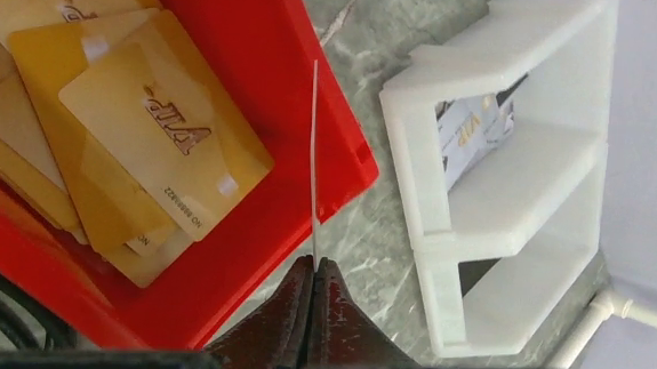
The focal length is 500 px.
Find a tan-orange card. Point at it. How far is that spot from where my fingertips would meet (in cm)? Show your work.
Where the fingertips would meet: pixel (319, 267), depth ≈ 14.9 cm
Tan-orange card: pixel (163, 118), depth ≈ 20.0 cm
Forward = object depth − fingertip depth = 20.0 − 14.9 = 5.1 cm
Right of the fingertips ≈ -6.5 cm
Down from the fingertips ≈ -5.5 cm
Straight-line distance = √(forward² + right² + down²) = √(5.1² + (-6.5)² + (-5.5)²) = 9.9 cm
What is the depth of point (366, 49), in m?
0.292
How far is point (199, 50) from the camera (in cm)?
20.4
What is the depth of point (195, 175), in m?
0.217
